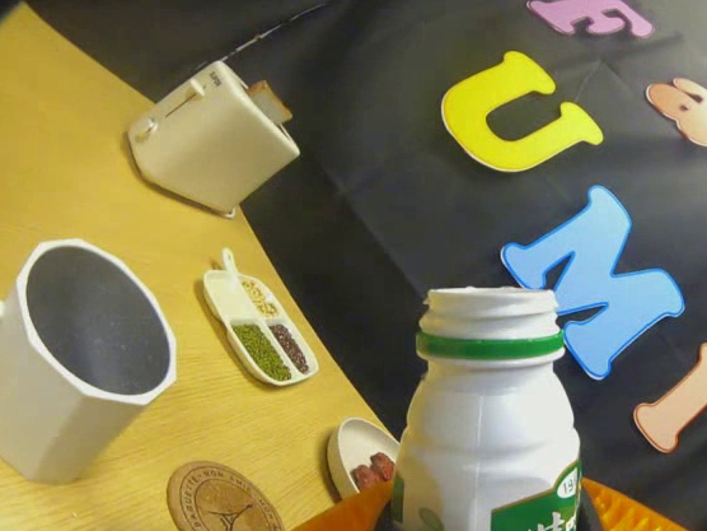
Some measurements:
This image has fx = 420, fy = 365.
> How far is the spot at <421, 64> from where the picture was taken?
Approximately 38.4 inches
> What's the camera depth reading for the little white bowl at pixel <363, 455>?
Approximately 16.6 inches
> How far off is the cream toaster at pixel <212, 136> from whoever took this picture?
Approximately 24.0 inches
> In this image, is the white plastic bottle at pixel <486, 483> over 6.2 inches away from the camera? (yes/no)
No
